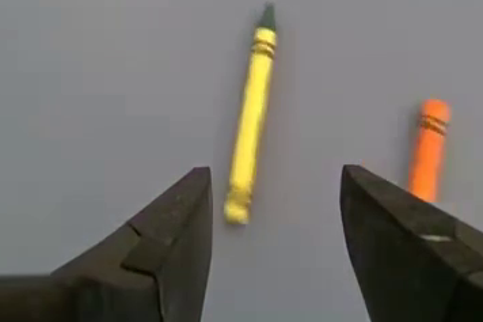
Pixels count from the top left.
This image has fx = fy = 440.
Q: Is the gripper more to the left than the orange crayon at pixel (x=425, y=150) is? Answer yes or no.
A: Yes
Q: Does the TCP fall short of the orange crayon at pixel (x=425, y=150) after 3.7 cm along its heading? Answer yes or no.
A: Yes
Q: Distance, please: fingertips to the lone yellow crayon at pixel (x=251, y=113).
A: The fingertips are 6.7 cm from the lone yellow crayon at pixel (x=251, y=113).
